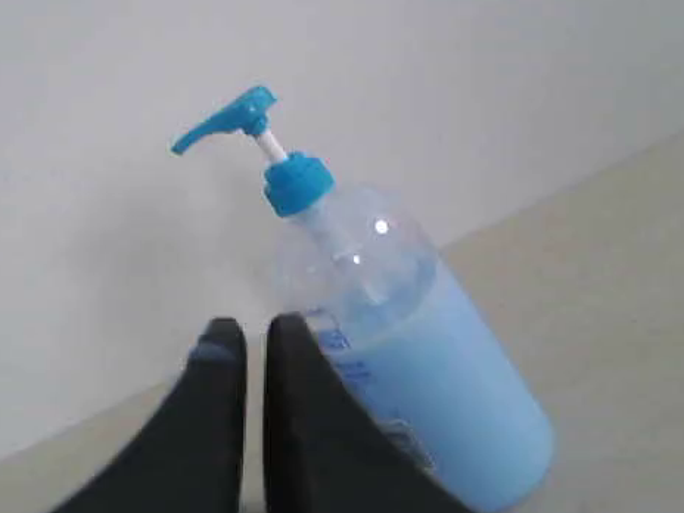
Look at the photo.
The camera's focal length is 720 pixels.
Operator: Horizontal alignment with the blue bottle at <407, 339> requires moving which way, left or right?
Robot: right
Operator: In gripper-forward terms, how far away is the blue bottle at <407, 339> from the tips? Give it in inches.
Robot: 7.4 inches
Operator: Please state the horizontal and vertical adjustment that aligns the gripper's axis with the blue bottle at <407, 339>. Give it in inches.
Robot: right 2.9 inches, down 4.7 inches
